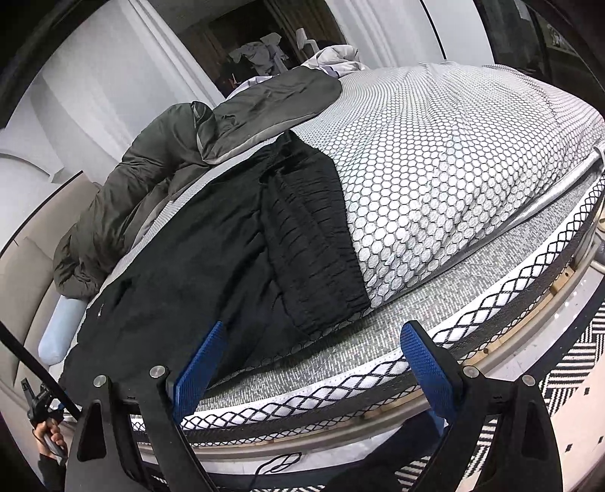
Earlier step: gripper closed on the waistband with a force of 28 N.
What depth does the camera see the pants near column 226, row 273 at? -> Approximately 185 mm
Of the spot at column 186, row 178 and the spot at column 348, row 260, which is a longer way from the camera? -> The spot at column 186, row 178
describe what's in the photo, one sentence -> A wrist-camera view of a bed with a honeycomb-patterned sheet, a pair of black pants laid out on it and a bunched-up dark grey blanket behind, with two blue-padded gripper fingers in front.
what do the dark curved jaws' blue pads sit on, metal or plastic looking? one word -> Plastic
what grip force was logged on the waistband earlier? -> 28 N
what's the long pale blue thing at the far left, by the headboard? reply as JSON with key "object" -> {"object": "pillow"}
